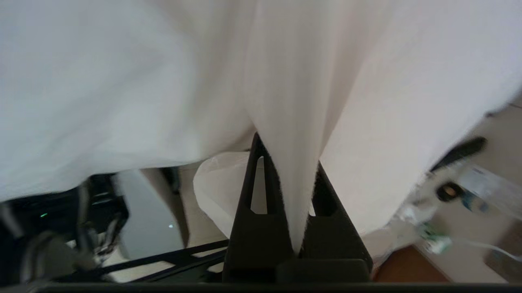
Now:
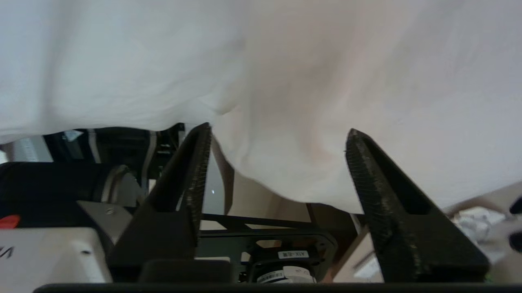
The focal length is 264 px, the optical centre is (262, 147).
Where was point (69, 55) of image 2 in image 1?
out of view
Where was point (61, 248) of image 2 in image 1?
out of view
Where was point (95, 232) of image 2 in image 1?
out of view
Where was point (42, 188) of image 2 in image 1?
out of view
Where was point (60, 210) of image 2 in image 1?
out of view
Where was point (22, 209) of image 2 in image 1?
out of view
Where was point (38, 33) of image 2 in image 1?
out of view
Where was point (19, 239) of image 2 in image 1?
out of view
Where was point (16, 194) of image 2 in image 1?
out of view
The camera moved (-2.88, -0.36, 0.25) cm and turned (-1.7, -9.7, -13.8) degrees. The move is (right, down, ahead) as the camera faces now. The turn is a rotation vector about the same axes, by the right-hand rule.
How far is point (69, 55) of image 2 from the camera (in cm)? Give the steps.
Same point in image 1: out of view, so can't triangulate
Depth ~ 16.1 cm
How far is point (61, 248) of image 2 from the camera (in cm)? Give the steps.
Same point in image 1: out of view, so can't triangulate
Depth ~ 29.5 cm
